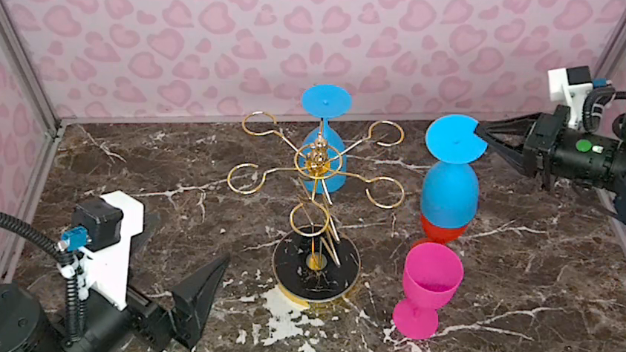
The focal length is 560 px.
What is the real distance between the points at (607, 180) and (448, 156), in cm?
17.5
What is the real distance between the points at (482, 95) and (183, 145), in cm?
66.1
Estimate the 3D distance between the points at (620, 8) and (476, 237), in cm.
52.0
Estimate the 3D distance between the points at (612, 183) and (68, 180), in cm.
95.9
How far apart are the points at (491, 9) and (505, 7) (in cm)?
2.6
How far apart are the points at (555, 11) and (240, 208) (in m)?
0.72
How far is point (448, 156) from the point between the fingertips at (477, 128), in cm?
5.3
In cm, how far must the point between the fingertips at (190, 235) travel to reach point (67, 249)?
15.4
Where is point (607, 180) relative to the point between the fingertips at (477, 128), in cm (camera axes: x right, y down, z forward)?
10.6, 6.3, -10.3
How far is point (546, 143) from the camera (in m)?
0.60
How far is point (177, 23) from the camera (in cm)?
108.5
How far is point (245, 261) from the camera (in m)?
1.01
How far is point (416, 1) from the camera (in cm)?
105.0
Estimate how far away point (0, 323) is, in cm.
37.0
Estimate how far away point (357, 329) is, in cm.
92.0
